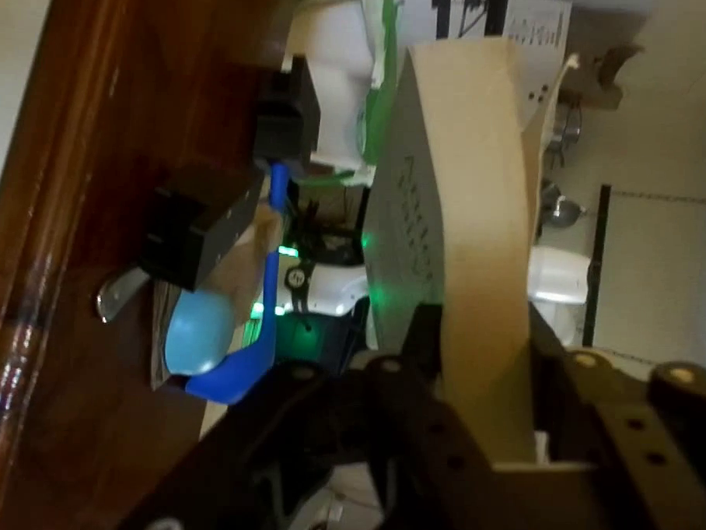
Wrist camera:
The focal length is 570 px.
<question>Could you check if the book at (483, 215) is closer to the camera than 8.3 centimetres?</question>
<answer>no</answer>
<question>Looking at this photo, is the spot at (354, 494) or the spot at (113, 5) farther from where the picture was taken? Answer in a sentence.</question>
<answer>Between the spot at (354, 494) and the spot at (113, 5), the more distant from the lens is the spot at (354, 494).</answer>
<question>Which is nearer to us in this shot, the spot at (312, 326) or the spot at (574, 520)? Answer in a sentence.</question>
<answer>Of the spot at (312, 326) and the spot at (574, 520), the lower depth value goes to the spot at (574, 520).</answer>
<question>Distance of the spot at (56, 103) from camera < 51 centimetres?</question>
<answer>yes</answer>
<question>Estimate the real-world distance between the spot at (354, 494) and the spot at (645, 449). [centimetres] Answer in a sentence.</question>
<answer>The vector from the spot at (354, 494) to the spot at (645, 449) has a length of 276.6 centimetres.</answer>
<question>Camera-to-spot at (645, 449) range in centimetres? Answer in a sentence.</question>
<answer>From the viewpoint of this photo, the spot at (645, 449) is 9.1 centimetres away.</answer>
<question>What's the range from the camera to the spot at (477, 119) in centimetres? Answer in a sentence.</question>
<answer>The spot at (477, 119) appears at a camera distance of 15.7 centimetres.</answer>
